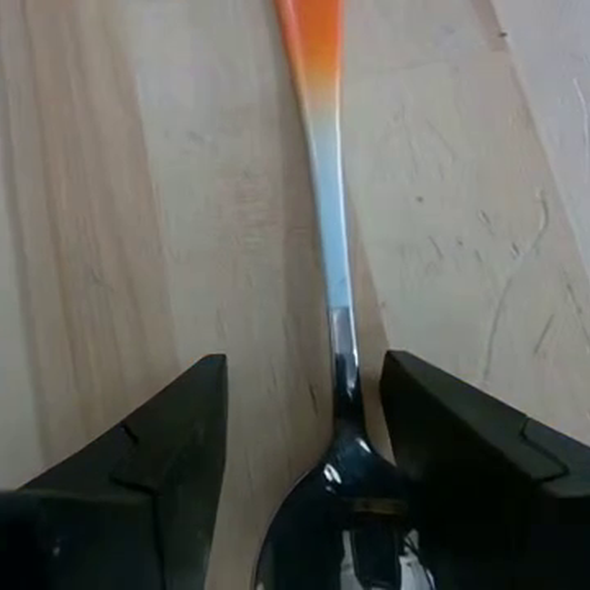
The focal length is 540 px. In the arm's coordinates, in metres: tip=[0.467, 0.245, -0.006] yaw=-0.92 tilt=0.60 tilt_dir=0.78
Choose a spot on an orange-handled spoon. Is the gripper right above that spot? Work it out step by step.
Orange-handled spoon: at (322, 195)
Going straight down, the gripper lands at: (317, 386)
Offset right in the image ≈ 0.001 m
Offset up in the image ≈ 0.039 m
Image right, in the arm's axes = (cos(yaw), sin(yaw)) = (cos(-0.92), sin(-0.92)) = (0.606, -0.796)
Image up, in the arm's axes = (-sin(yaw), cos(yaw)) = (0.796, 0.606)
Move = offset right × image right + offset up × image up = 0.001 × (0.606, -0.796) + 0.039 × (0.796, 0.606) = (0.032, 0.023) m
New position = tip + move = (0.467, 0.245) + (0.032, 0.023) = (0.499, 0.268) m
Length of the move = √(0.032² + 0.023²) = 0.039 m
Lined up (within 0.02 m)? 0.039 ≥ 0.02, so no
